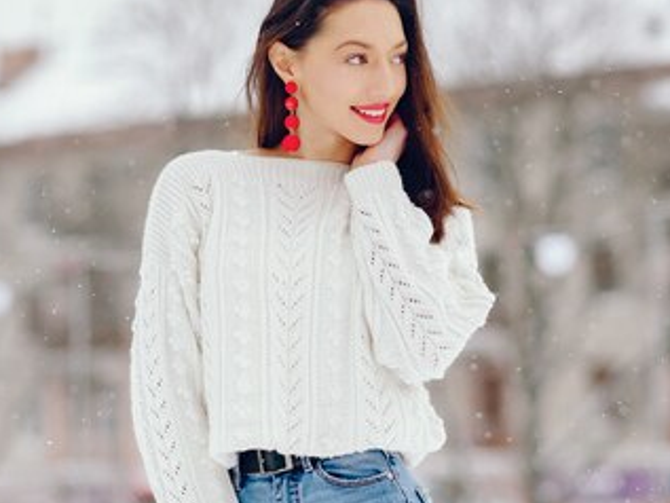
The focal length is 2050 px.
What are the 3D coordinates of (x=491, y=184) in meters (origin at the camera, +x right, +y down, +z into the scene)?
(1.29, -0.55, 16.98)

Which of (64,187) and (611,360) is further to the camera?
(611,360)

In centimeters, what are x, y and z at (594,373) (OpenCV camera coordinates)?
(257, 120, 2028)

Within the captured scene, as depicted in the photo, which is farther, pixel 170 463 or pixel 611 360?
pixel 611 360

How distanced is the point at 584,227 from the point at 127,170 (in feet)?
13.9

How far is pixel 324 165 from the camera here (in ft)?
5.94

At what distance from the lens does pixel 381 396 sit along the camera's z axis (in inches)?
67.9

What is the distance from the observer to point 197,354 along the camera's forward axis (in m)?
1.74

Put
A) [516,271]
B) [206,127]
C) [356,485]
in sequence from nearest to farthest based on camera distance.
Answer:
[356,485], [206,127], [516,271]

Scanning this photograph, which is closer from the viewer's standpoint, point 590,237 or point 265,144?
point 265,144

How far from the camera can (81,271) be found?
58.6ft

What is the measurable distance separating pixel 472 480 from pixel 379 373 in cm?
1678

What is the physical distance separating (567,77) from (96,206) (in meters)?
3.87

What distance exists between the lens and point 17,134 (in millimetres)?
16625

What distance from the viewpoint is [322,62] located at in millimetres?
1785

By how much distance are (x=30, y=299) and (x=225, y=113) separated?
7.15 m

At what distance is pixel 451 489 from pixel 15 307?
14.7ft

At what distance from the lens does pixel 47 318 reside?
20303mm

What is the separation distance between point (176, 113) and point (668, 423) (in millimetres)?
7003

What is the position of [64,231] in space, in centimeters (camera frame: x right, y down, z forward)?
(-229, -17, 1741)

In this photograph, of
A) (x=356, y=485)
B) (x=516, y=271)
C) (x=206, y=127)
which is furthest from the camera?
(x=516, y=271)

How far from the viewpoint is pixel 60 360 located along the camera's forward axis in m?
20.1

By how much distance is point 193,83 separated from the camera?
14973 mm
